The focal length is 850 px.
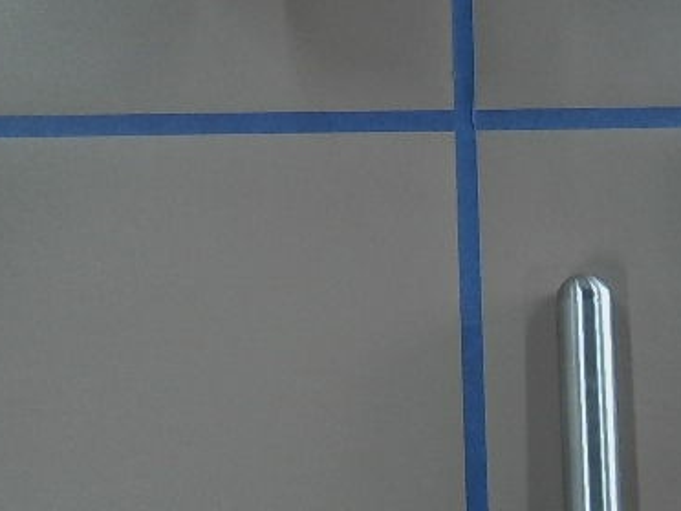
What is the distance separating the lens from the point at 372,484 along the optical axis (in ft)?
1.23

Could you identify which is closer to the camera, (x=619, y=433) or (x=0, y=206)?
(x=619, y=433)

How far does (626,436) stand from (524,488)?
0.05 meters

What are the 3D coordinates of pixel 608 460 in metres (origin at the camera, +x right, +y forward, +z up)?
(0.116, 0.356, -0.089)

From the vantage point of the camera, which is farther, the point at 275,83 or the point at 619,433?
the point at 275,83

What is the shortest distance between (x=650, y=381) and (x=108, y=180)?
0.26m

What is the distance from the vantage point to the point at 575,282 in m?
0.37

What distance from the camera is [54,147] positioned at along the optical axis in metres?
0.40

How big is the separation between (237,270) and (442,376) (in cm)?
10.4

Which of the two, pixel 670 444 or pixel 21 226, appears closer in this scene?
pixel 670 444

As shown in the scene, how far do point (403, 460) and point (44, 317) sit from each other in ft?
0.56

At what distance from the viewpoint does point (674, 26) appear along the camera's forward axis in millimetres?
395

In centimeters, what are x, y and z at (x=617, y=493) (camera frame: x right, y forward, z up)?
(12.0, 35.7, -10.3)

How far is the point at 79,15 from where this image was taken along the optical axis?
407mm

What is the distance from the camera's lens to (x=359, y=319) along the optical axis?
0.38m

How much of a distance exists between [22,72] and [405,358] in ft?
0.71

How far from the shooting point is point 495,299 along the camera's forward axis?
1.254 ft

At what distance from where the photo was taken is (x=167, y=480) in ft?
1.24

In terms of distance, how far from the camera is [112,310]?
15.33 inches

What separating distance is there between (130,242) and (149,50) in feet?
0.29

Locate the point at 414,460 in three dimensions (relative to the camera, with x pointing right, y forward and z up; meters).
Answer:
(0.033, 0.374, -0.092)
